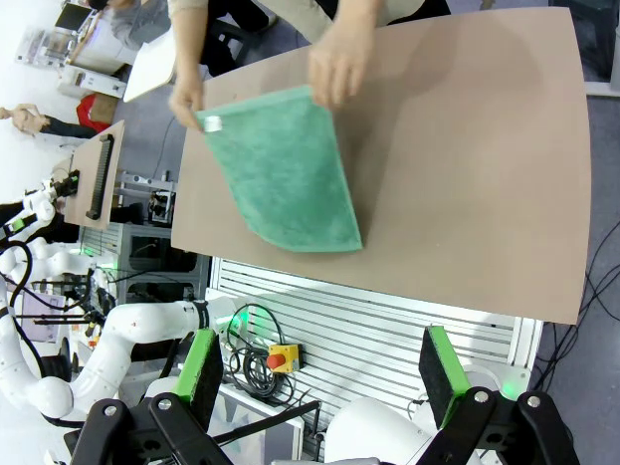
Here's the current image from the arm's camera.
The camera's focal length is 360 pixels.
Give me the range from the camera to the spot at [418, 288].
Its depth is about 648 millimeters.
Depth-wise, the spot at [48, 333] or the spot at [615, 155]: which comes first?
the spot at [615, 155]
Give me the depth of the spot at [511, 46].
I'd say 556 millimeters.
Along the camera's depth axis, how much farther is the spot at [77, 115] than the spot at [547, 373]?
Estimated 2952 millimeters.
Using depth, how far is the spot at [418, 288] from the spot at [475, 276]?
Approximately 111 millimeters.
